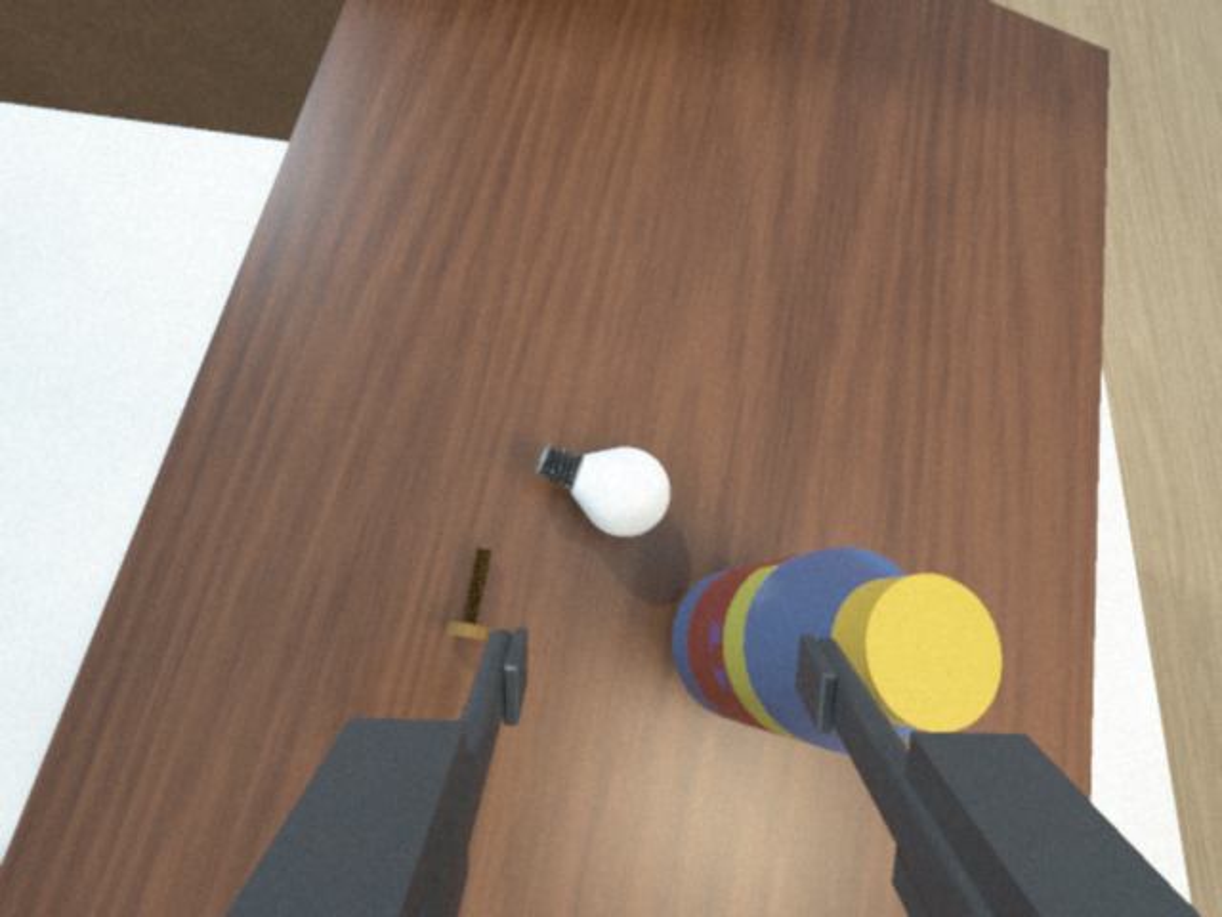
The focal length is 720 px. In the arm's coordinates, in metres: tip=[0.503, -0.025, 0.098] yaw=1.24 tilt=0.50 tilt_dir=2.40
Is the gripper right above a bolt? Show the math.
Bolt: pixel (474, 598)
Going straight down, the gripper lands at: (573, 646)
Error right in the image ≈ -0.031 m
Error up in the image ≈ 0.013 m
Image right, in the arm's axes = (cos(yaw), sin(yaw)) = (cos(1.24), sin(1.24)) = (0.325, 0.946)
Image up, in the arm's axes = (-sin(yaw), cos(yaw)) = (-0.946, 0.325)
Move = error right * image right + error up * image up = -0.031 * (0.325, 0.946) + 0.013 * (-0.946, 0.325) = (-0.022, -0.025) m
Target = tip + move = (0.503, -0.025) + (-0.022, -0.025) = (0.481, -0.050) m
Distance to move = sqrt((-0.022)^2 + (-0.025)^2) = 0.033 m
Lined up (within 0.02 m)? 0.033 >= 0.02, so no
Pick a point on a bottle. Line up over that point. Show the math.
Bottle: pixel (879, 625)
Going straight down, the gripper lands at: (573, 646)
Error right in the image ≈ 0.043 m
Error up in the image ≈ 0.006 m
Image right, in the arm's axes = (cos(yaw), sin(yaw)) = (cos(1.24), sin(1.24)) = (0.325, 0.946)
Image up, in the arm's axes = (-sin(yaw), cos(yaw)) = (-0.946, 0.325)
Move = error right * image right + error up * image up = 0.043 * (0.325, 0.946) + 0.006 * (-0.946, 0.325) = (0.008, 0.043) m
Target = tip + move = (0.503, -0.025) + (0.008, 0.043) = (0.511, 0.018) m
Distance to move = sqrt(0.008^2 + 0.043^2) = 0.044 m
Lined up before moving (within 0.02 m)? 0.044 >= 0.02, so no
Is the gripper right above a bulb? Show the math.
Bulb: pixel (611, 486)
Going straight down, the gripper lands at: (573, 646)
Error right in the image ≈ 0.006 m
Error up in the image ≈ 0.045 m
Image right, in the arm's axes = (cos(yaw), sin(yaw)) = (cos(1.24), sin(1.24)) = (0.325, 0.946)
Image up, in the arm's axes = (-sin(yaw), cos(yaw)) = (-0.946, 0.325)
Move = error right * image right + error up * image up = 0.006 * (0.325, 0.946) + 0.045 * (-0.946, 0.325) = (-0.041, 0.020) m
Target = tip + move = (0.503, -0.025) + (-0.041, 0.020) = (0.462, -0.005) m
Distance to move = sqrt((-0.041)^2 + 0.020^2) = 0.046 m
Lined up (within 0.02 m)? 0.046 >= 0.02, so no
